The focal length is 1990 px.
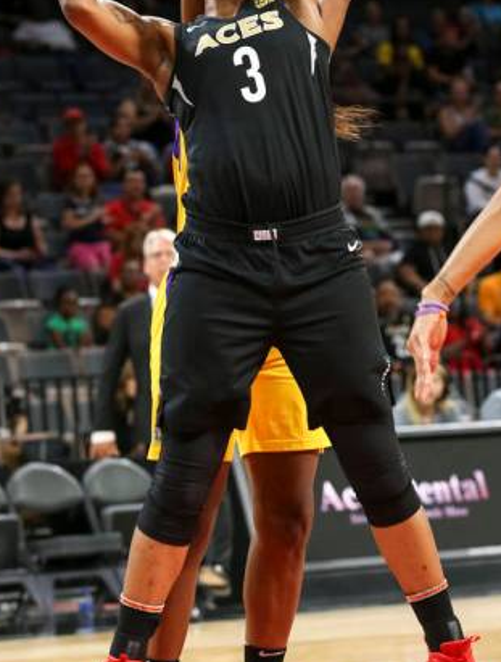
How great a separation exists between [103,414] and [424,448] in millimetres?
2308

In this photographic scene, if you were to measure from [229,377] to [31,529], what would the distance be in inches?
258

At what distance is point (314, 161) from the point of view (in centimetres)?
511

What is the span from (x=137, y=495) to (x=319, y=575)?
3.81ft

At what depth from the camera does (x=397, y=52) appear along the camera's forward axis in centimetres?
2024

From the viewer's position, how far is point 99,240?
51.2 ft

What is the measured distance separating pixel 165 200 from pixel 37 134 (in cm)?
202

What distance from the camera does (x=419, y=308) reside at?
4.51 meters

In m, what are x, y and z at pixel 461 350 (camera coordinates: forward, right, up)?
(14.43, 1.53, -0.14)

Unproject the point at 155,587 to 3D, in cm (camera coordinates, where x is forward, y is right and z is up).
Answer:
(507, -24, -65)

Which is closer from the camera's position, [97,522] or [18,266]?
[97,522]

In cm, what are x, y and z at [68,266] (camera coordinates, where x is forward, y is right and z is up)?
(1553, -142, 50)

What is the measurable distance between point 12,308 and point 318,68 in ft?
30.5

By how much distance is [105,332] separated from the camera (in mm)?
13914

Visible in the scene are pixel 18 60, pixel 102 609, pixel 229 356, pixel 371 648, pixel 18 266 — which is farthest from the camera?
pixel 18 60

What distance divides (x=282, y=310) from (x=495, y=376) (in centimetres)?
891

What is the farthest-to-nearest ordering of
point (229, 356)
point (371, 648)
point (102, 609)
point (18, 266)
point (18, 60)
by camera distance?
point (18, 60), point (18, 266), point (102, 609), point (371, 648), point (229, 356)

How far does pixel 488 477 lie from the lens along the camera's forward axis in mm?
11544

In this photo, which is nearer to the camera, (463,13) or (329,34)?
(329,34)

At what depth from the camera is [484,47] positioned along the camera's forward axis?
21.7 meters

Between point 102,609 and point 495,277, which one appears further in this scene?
point 495,277

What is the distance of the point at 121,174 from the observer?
1662 centimetres

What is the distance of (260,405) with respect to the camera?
17.8 ft
